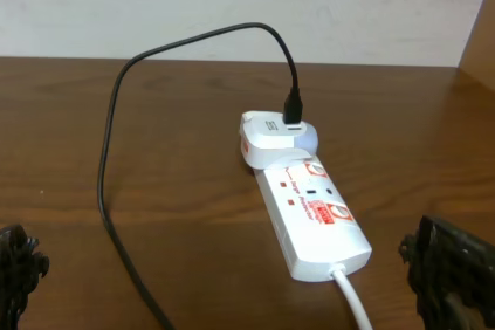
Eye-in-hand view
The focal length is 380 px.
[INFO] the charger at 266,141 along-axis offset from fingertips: 9.3 in.
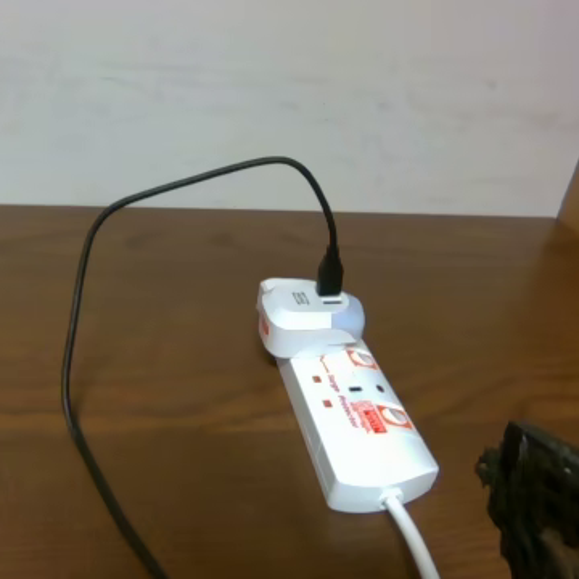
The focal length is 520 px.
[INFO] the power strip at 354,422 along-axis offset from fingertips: 6.5 in.
